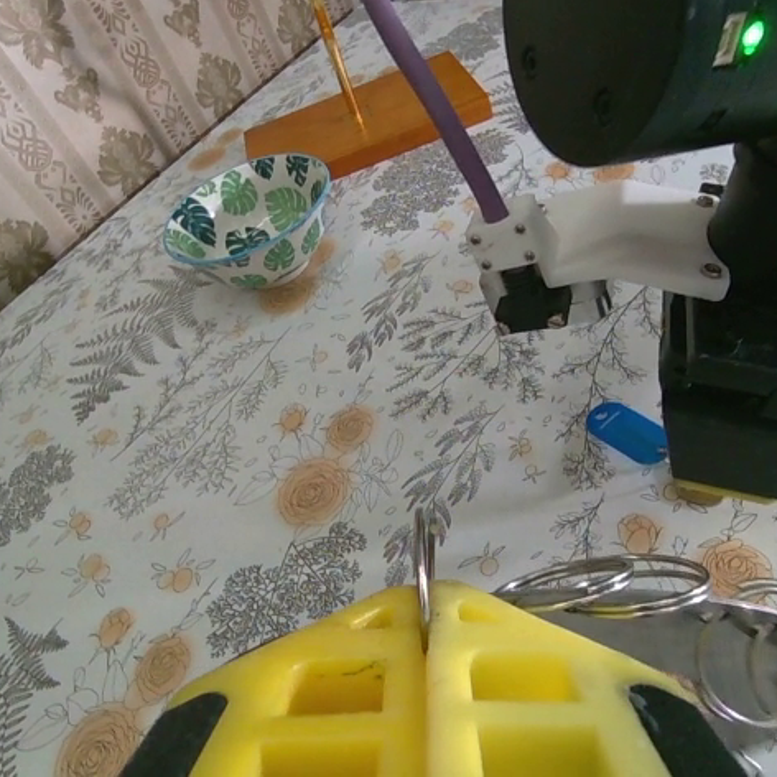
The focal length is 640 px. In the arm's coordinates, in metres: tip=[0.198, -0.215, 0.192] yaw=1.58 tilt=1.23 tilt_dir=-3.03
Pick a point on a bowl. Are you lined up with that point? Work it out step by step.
Bowl: pixel (247, 226)
Spot straight below the gripper: below the image
Error right in the image ≈ -0.177 m
Error up in the image ≈ 0.388 m
Image right, in the arm's axes = (cos(yaw), sin(yaw)) = (cos(1.58), sin(1.58)) = (-0.009, 1.000)
Image up, in the arm's axes = (-sin(yaw), cos(yaw)) = (-1.000, -0.009)
Move = error right · image right + error up · image up = -0.177 · (-0.009, 1.000) + 0.388 · (-1.000, -0.009) = (-0.386, -0.180) m
Goal = tip + move = (0.198, -0.215) + (-0.386, -0.180) = (-0.188, -0.395) m
Length of the move = √((-0.386)² + (-0.180)²) = 0.426 m
Lined up (within 0.02 m)? 0.426 ≥ 0.02, so no
